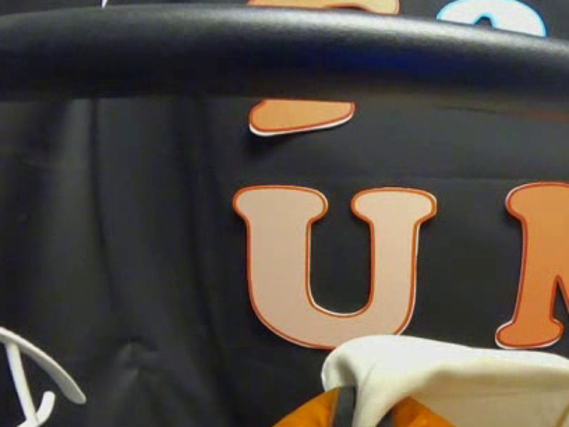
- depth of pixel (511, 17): 0.696 m
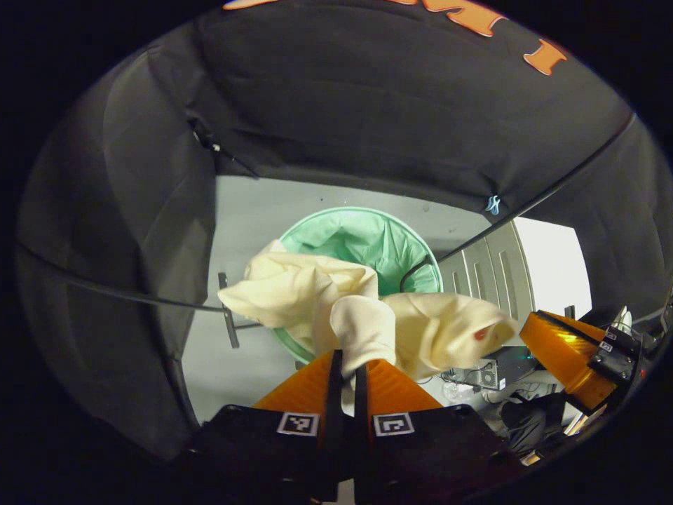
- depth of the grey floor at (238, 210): 1.109 m
